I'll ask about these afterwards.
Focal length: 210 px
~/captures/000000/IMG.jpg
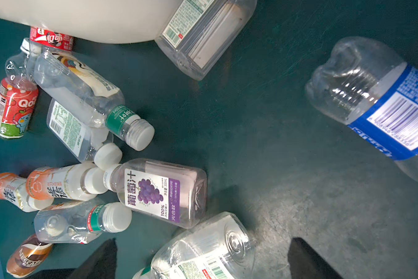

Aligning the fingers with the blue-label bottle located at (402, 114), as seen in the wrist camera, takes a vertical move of 34 millimeters up.
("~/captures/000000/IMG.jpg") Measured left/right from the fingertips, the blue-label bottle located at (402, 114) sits 138 millimeters to the right.
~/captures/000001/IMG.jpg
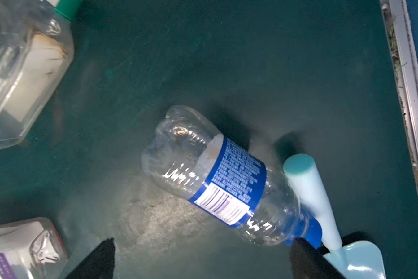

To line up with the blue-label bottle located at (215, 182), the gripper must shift right.
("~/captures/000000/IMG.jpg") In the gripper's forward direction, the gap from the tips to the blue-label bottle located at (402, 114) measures 66 millimeters.
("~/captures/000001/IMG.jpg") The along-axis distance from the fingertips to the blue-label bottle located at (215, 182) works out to 51 millimeters.
